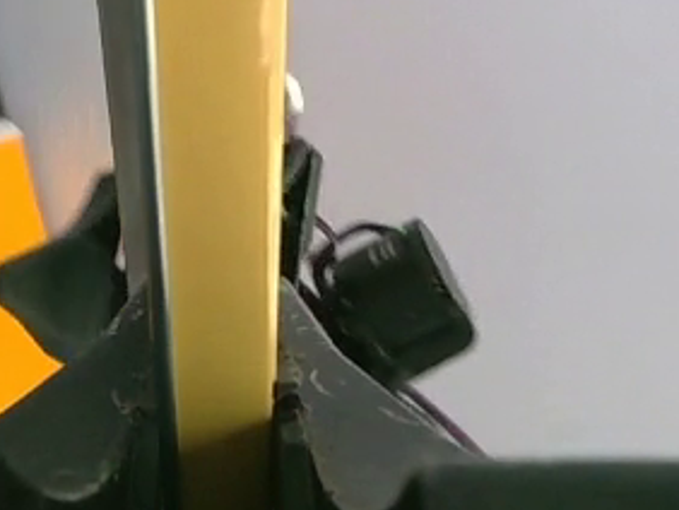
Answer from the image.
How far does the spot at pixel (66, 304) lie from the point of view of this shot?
Estimated at 15.4 inches.
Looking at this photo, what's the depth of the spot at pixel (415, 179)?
Estimated at 35.1 inches.
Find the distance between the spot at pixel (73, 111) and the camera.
36.8 inches or so.
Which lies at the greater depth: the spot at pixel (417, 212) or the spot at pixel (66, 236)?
Farther: the spot at pixel (417, 212)
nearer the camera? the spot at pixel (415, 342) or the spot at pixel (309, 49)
The spot at pixel (415, 342) sits closer.
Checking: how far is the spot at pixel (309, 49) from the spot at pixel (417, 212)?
Straight line: 7.4 inches.
